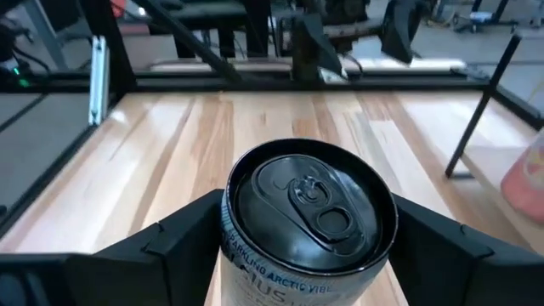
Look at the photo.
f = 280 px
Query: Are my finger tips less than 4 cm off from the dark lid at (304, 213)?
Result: Yes
